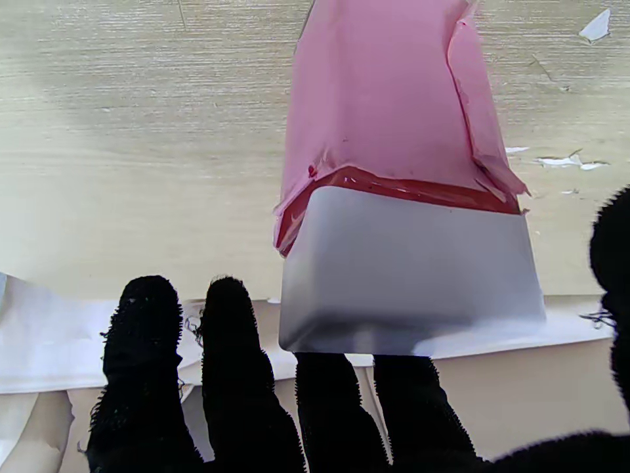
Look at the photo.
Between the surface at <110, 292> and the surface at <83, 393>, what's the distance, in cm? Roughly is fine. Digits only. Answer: 21
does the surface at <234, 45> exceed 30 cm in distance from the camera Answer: no
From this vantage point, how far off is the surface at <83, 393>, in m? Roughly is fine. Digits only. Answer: 0.64
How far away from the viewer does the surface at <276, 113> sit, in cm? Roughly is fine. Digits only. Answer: 21
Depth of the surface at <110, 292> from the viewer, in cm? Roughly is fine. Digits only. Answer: 57
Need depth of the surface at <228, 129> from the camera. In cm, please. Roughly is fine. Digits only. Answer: 22
